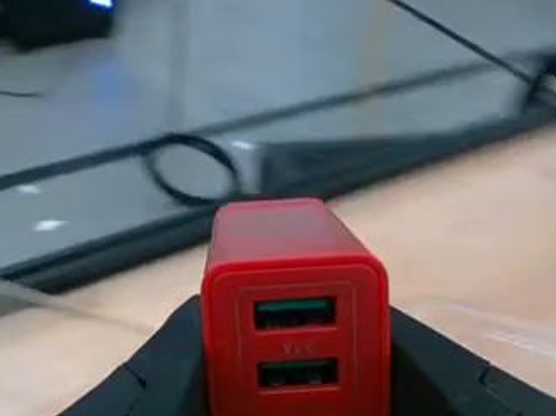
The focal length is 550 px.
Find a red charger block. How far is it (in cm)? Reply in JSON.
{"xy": [293, 284], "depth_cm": 8.0}
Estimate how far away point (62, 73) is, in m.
2.095
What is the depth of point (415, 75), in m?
2.368
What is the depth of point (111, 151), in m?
1.775
